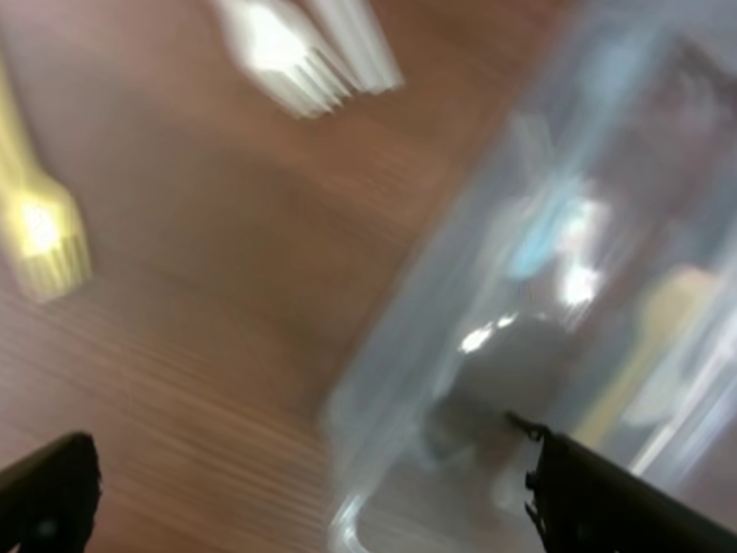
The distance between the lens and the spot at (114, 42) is 23 centimeters.
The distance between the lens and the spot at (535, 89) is 28 centimeters.
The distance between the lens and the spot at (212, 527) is 30 centimeters.
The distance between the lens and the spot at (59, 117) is 23 centimeters.
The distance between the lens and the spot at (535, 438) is 34 centimeters.
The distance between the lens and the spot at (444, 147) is 28 centimeters.
